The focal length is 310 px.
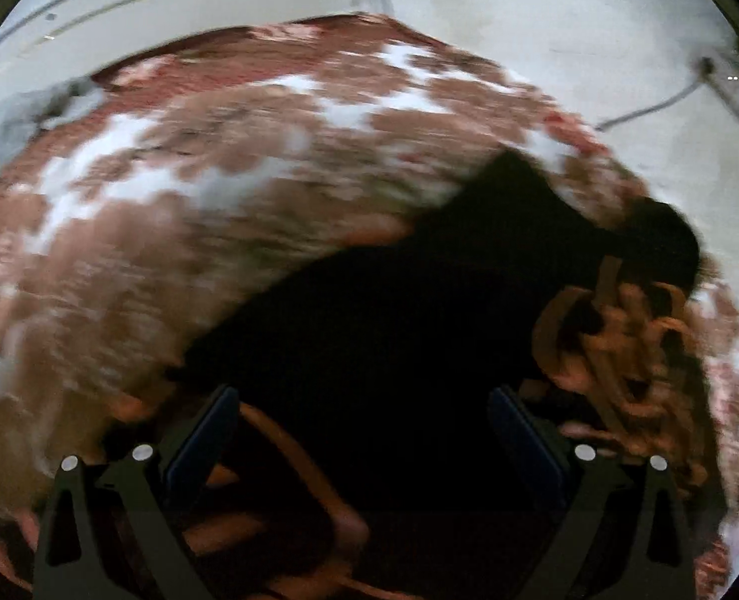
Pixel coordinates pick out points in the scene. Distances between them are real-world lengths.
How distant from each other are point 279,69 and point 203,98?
14.0 cm

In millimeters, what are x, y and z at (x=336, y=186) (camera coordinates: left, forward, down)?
(27, 244, -96)

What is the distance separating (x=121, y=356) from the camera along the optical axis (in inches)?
5.14

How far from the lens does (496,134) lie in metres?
0.394

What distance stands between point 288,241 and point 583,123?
2.279ft

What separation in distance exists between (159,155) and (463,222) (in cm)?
29.1

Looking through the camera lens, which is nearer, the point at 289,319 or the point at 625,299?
the point at 289,319

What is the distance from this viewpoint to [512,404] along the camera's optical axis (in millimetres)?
97

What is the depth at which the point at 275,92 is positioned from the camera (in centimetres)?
31.8

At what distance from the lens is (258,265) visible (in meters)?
0.185

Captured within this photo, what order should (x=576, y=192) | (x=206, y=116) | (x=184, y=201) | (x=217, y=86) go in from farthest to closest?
(x=576, y=192) → (x=217, y=86) → (x=206, y=116) → (x=184, y=201)

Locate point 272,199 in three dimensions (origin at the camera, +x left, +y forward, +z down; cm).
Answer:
(7.5, 22.0, -7.8)

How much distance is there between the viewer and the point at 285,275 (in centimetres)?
17.9

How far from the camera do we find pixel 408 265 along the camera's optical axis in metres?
0.197

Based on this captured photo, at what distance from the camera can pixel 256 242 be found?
195 millimetres

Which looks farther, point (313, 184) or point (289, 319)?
point (313, 184)

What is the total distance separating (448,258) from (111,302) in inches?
9.10

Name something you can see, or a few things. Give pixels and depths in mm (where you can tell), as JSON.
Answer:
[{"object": "bedspread", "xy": [166, 206], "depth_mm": 194}, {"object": "pale floor", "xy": [590, 41]}]
